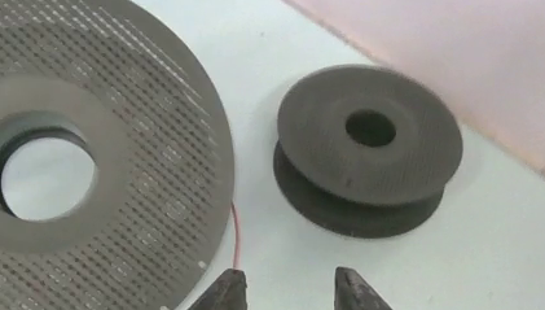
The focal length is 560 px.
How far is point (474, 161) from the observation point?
661 millimetres

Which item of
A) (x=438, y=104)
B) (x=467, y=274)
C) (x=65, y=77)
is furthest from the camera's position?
(x=438, y=104)

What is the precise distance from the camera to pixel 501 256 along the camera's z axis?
0.575 m

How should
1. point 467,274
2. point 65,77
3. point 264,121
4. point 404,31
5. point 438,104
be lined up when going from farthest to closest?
1. point 404,31
2. point 264,121
3. point 438,104
4. point 467,274
5. point 65,77

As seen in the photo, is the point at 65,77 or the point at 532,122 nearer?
the point at 65,77

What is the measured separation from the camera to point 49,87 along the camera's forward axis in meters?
0.281

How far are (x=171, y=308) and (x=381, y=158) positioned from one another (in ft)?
1.103

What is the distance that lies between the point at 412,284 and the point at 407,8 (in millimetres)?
358

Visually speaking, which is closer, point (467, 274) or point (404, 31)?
point (467, 274)

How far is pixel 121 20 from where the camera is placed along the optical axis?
11.50 inches

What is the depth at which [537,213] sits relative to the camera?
2.021ft

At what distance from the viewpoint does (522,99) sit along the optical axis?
2.148 feet

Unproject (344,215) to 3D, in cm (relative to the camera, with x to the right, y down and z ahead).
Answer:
(7.6, 6.5, 58.0)

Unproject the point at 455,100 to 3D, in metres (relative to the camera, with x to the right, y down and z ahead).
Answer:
(0.238, -0.070, 0.729)

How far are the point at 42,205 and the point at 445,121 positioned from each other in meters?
0.432

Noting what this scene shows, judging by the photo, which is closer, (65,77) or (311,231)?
(65,77)

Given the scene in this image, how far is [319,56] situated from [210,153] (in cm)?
49.7

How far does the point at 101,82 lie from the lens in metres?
0.287

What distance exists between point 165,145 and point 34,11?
90 millimetres

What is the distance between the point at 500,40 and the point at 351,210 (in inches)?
10.51

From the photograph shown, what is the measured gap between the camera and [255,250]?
55.7 cm

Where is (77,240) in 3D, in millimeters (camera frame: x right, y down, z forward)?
(-95, 42, 272)

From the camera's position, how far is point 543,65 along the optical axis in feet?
2.029
